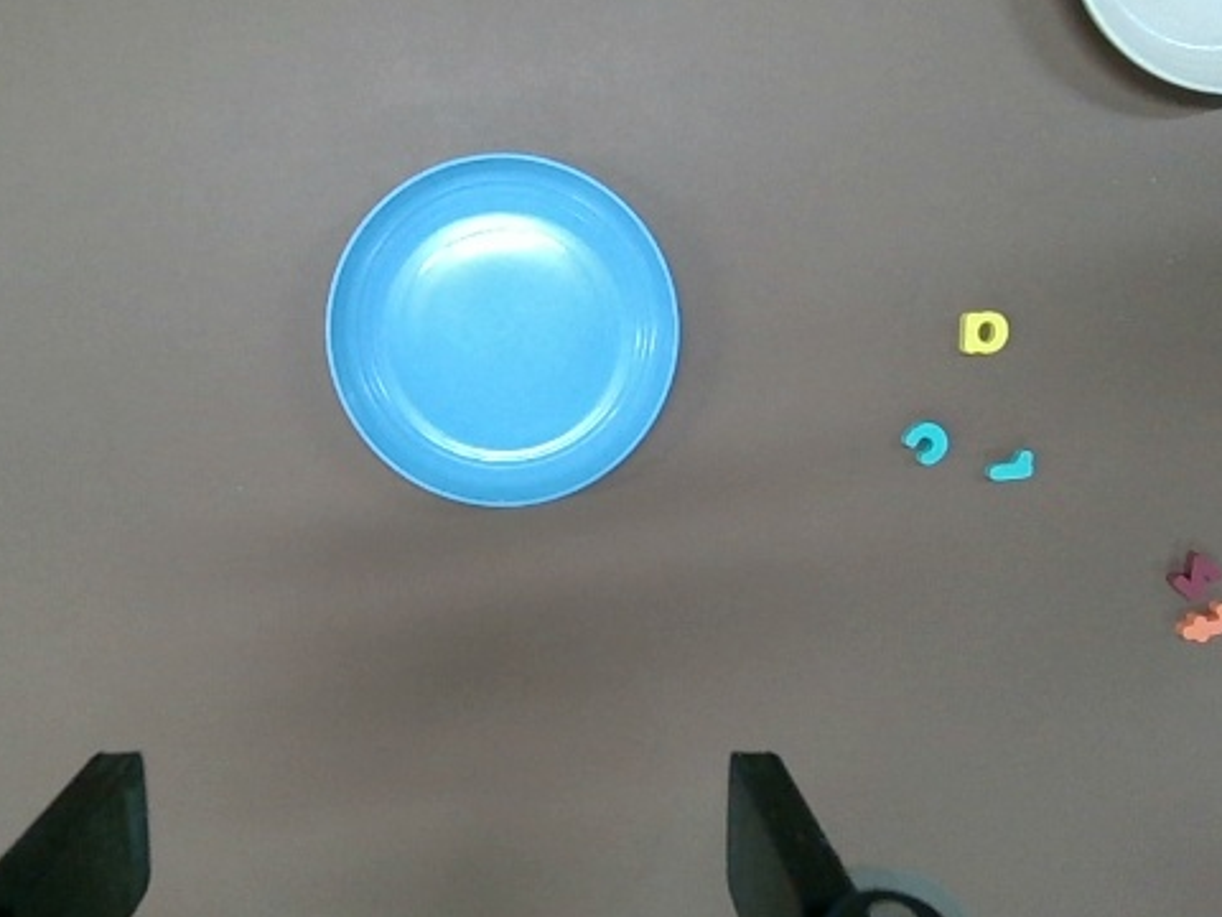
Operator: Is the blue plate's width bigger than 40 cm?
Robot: no
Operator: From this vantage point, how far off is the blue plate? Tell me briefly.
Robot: The camera sees the blue plate at a depth of 56.9 cm.
